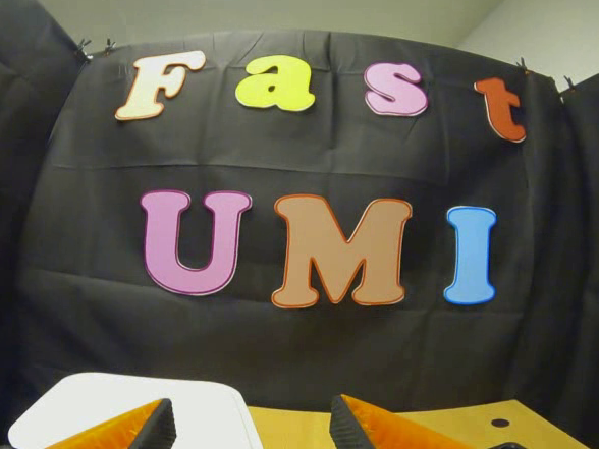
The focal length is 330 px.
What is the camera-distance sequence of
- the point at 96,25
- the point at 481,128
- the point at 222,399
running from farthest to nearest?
the point at 96,25 > the point at 481,128 > the point at 222,399

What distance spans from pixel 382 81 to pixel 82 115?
957 millimetres

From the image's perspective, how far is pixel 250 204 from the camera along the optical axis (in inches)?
29.96

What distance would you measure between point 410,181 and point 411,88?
1.143 feet

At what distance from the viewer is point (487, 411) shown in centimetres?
60.1

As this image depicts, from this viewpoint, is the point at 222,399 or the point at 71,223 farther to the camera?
the point at 71,223

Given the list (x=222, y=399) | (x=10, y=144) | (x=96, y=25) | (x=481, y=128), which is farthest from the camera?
(x=96, y=25)

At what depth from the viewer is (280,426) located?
577 millimetres

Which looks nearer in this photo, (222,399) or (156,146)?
(222,399)

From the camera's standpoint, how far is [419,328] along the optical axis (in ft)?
2.43

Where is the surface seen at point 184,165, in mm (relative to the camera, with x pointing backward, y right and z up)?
(-786, -293, 179)

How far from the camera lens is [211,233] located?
0.75 m

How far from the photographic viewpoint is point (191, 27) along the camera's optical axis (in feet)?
5.76

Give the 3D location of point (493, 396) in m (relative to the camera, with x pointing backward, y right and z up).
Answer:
(-0.670, 0.577, -0.526)

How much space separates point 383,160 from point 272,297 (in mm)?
476

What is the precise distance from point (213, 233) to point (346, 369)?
0.51 metres

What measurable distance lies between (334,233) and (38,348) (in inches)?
38.37

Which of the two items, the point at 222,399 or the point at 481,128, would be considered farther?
the point at 481,128

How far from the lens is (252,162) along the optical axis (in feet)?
2.59

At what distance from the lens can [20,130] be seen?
0.63 meters

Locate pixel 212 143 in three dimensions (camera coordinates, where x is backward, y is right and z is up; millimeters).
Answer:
(-804, -224, 248)

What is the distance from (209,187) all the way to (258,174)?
127 millimetres

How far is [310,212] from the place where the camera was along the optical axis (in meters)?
0.75
